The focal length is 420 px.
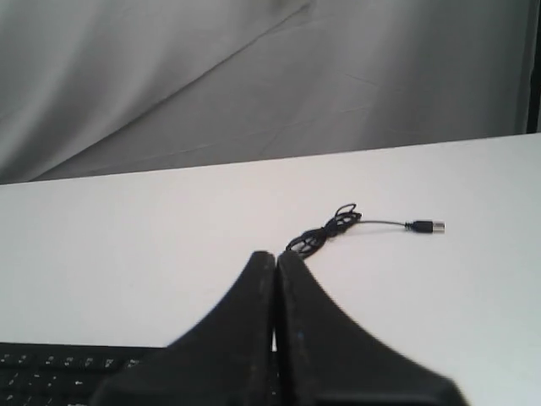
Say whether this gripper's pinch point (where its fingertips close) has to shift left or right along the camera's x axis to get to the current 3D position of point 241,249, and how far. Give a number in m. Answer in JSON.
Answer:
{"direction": "left", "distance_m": 0.033}

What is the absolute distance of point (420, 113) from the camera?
3.252 ft

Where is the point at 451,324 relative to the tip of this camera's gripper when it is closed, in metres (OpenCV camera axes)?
(0.140, 0.074, 0.208)

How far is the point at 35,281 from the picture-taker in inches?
19.24

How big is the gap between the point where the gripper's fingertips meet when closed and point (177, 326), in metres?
0.29

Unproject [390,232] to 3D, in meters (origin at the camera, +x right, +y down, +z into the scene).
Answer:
(0.128, 0.049, 0.443)

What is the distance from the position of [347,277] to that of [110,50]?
0.89 metres

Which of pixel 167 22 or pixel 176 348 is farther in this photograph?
pixel 167 22

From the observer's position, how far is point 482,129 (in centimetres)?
98.1

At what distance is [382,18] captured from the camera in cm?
91.8

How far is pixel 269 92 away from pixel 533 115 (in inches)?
23.38

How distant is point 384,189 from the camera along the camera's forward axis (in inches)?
20.63

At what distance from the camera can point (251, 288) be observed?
0.09 metres

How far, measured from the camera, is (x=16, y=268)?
523 mm

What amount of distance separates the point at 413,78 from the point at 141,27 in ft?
2.12

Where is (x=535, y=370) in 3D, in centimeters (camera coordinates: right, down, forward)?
(17.9, 12.4, 28.2)

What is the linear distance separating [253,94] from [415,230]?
2.299ft

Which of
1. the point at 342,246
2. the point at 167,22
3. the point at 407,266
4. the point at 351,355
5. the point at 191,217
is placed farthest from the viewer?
the point at 167,22

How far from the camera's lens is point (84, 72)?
1.07m

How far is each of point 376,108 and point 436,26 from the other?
21.3 centimetres

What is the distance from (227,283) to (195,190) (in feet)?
0.76

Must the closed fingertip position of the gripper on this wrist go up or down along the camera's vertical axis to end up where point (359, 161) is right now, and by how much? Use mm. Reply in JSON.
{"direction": "up", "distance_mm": 70}

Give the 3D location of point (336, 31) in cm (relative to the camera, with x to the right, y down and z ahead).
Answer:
(15.1, -35.0, 94.8)

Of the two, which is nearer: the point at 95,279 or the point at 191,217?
the point at 95,279

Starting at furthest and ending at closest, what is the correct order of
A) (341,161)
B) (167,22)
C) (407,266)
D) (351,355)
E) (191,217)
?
(167,22)
(341,161)
(191,217)
(407,266)
(351,355)

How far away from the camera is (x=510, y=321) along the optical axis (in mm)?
320

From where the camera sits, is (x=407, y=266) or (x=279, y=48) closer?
(x=407, y=266)
